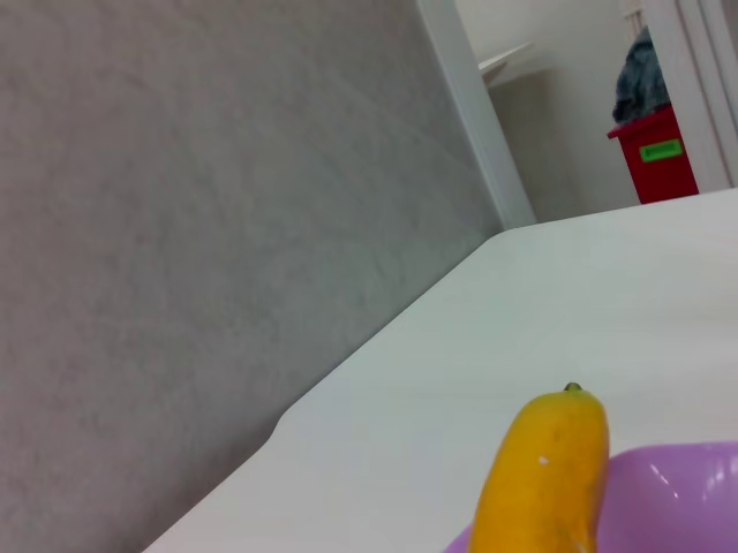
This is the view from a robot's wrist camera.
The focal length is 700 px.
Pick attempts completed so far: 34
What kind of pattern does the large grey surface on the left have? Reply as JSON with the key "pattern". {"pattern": "mottled"}
Tell me how far it is between the spot at (164, 24) and the red bin at (656, 156). (Unit: m) roughly 1.95m
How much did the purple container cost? The photo doesn't show its price, so I can't tell.
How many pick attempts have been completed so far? 34 pick attempts
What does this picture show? A tilted view of a white tabletop with a yellow-orange fruit or vegetable-like object and a purple container at the bottom, a grey wall-like surface on the left, and a red bin in the background.
